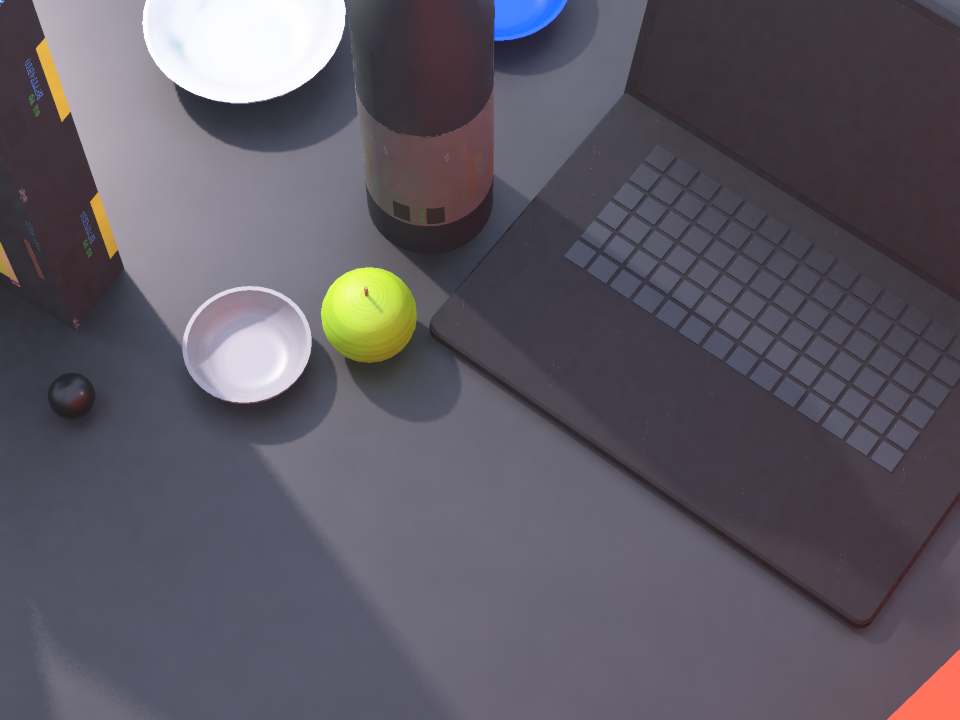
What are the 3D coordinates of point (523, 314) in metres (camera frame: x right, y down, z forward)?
(0.029, -0.031, 1.368)

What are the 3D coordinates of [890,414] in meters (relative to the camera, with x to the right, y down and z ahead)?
(0.270, 0.036, 1.335)

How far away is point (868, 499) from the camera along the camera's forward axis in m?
1.31

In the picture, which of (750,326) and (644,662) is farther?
(750,326)

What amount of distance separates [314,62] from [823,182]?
1.214 ft

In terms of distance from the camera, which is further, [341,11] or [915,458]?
[341,11]

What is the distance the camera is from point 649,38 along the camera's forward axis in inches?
54.74

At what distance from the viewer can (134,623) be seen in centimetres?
128.9

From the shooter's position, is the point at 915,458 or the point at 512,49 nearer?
the point at 915,458

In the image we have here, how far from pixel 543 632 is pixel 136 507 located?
0.909 feet

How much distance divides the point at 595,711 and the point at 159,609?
28.4 centimetres

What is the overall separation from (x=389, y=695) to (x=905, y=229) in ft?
1.51

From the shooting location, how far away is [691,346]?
1358 mm

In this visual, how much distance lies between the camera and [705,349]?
4.447 feet

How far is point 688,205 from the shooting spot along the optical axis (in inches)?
55.21

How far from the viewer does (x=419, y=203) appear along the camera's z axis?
133.8cm

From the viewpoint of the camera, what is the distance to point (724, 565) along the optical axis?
4.280ft
